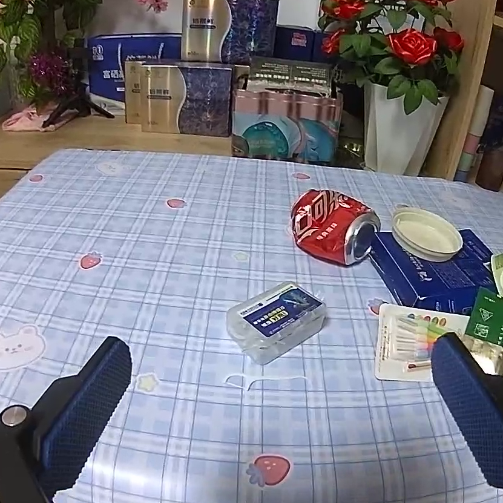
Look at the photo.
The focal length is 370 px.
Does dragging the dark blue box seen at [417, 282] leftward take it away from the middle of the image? No
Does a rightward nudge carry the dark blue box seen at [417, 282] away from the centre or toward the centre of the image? Away from the centre
